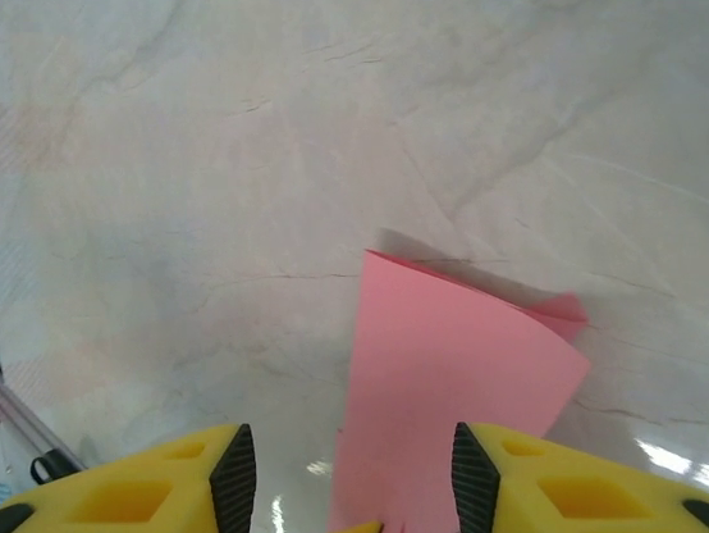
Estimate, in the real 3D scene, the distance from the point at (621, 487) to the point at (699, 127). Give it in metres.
Approximately 0.104 m.
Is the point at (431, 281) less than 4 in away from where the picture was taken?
No.
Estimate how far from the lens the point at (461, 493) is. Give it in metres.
Approximately 0.088 m.
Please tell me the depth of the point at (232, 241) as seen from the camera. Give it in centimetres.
Approximately 26.4 cm.
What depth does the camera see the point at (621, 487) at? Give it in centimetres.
Approximately 6.7 cm.
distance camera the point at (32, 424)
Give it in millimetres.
Approximately 586 mm.
